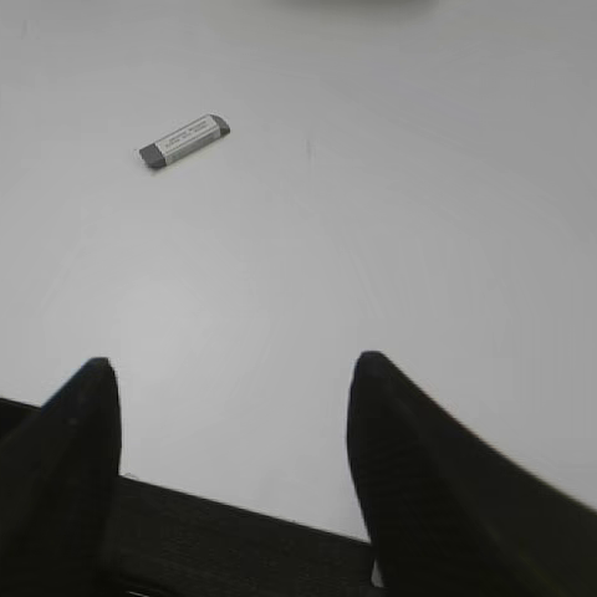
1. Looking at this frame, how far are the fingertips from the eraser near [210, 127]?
31.8 cm.
